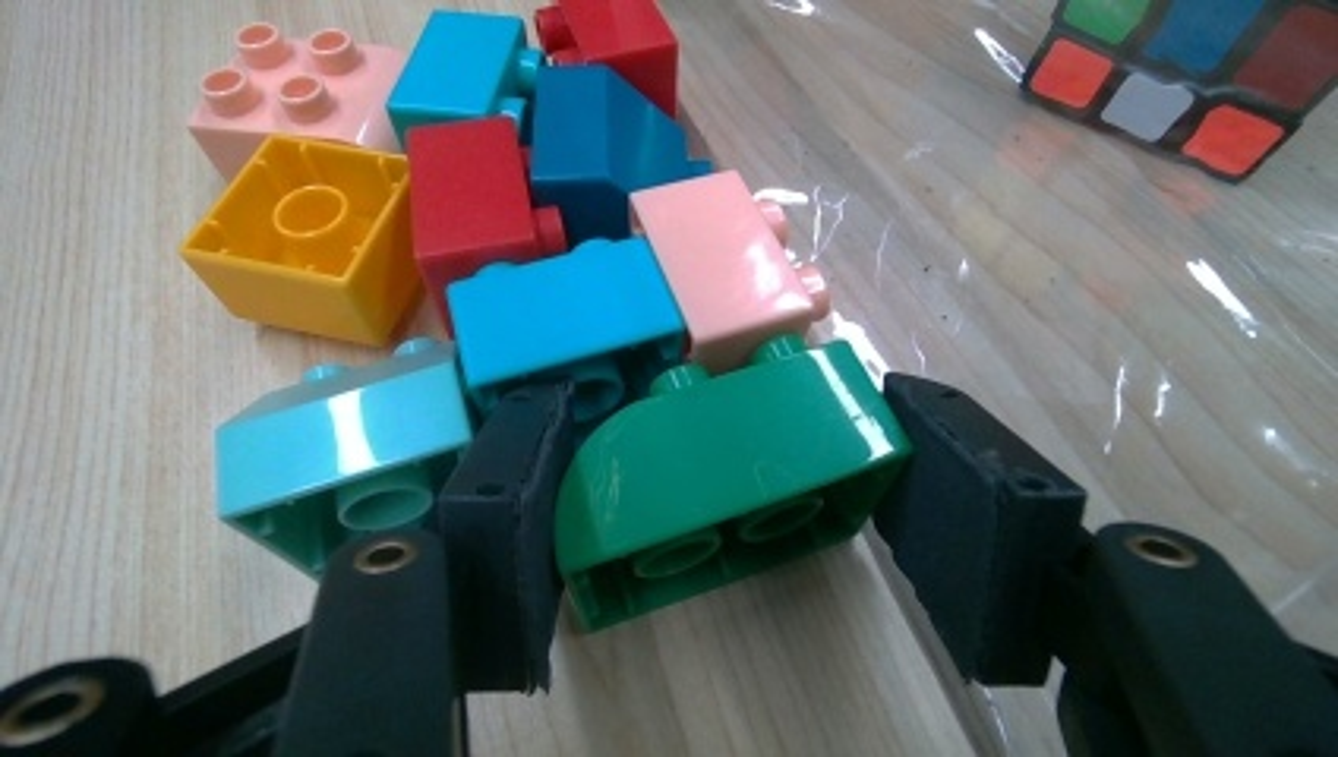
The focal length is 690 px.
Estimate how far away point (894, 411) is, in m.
0.087
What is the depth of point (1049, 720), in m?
0.096
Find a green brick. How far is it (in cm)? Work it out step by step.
Position in the image: (727, 465)
Endpoints: (557, 530), (888, 406)
Size in pixels = √((888 - 557)² + (530 - 406)²) = 353 px
Actual size ≈ 4.1 cm
Depth = focal length · actual size / size in pixels = 690 · 4.1 / 353 = 8.0 cm
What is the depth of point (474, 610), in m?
0.069
